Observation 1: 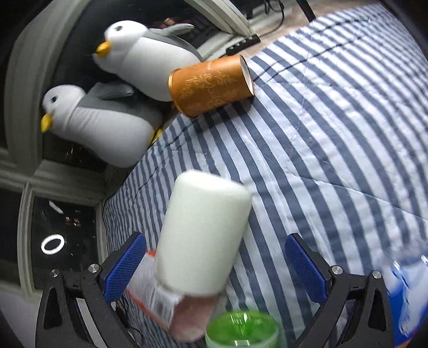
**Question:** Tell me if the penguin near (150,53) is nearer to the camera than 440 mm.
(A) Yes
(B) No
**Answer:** (A) Yes

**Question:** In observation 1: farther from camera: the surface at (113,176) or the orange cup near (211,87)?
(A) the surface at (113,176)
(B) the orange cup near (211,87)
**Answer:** (A) the surface at (113,176)

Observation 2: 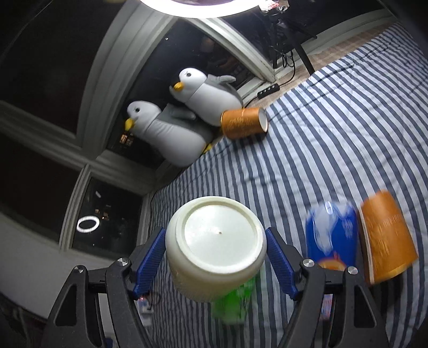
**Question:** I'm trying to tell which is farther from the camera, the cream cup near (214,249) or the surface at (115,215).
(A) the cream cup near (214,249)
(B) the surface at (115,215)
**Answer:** (B) the surface at (115,215)

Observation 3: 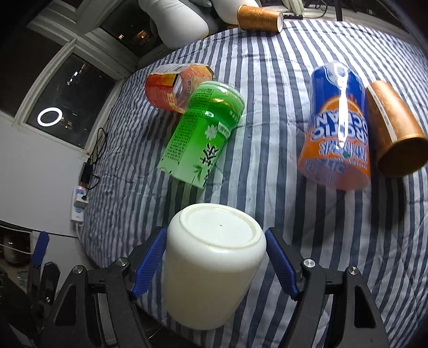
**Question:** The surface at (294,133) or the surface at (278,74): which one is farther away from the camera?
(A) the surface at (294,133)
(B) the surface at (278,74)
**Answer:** (B) the surface at (278,74)

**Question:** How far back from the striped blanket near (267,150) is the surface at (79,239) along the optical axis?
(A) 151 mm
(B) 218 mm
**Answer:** (B) 218 mm

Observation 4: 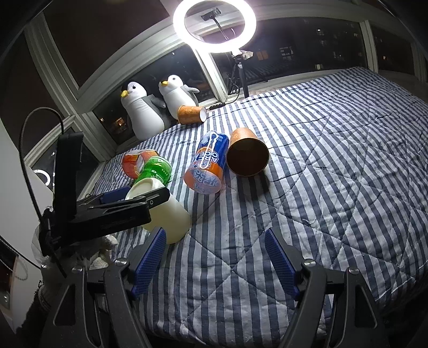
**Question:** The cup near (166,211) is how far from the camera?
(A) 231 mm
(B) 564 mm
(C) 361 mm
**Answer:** (A) 231 mm

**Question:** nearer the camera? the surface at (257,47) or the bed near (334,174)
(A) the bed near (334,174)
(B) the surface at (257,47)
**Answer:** (A) the bed near (334,174)

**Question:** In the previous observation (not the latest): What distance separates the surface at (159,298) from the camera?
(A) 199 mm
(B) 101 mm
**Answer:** (A) 199 mm

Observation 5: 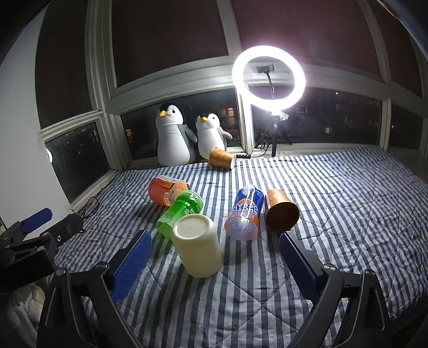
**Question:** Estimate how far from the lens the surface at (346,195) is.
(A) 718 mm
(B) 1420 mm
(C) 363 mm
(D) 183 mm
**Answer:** (C) 363 mm

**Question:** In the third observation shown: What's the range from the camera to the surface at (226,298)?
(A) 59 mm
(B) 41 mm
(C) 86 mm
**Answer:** (C) 86 mm

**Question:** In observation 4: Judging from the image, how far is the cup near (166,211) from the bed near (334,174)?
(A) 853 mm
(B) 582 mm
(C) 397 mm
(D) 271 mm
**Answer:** (D) 271 mm

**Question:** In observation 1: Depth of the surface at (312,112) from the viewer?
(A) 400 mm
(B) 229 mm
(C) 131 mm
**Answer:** (C) 131 mm

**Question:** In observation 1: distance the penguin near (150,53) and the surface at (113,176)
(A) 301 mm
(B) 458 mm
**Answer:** (B) 458 mm

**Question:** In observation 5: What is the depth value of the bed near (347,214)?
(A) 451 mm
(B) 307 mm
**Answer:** (B) 307 mm

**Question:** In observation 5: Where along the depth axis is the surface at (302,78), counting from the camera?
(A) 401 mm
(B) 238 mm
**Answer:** (A) 401 mm

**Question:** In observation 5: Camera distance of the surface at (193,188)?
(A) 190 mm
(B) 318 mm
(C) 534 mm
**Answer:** (C) 534 mm

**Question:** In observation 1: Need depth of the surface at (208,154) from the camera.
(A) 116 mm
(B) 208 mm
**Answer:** (B) 208 mm

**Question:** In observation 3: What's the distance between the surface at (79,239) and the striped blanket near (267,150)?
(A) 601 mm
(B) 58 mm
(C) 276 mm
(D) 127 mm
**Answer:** (A) 601 mm

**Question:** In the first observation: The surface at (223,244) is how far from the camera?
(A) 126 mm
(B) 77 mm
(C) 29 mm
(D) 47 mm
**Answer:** (A) 126 mm

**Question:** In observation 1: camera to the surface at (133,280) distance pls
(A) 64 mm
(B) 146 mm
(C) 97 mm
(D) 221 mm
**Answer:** (B) 146 mm

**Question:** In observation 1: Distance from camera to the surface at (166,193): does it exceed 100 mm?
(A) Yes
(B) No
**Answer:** (A) Yes

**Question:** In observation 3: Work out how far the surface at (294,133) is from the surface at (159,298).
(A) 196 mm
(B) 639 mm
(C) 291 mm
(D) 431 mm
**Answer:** (C) 291 mm

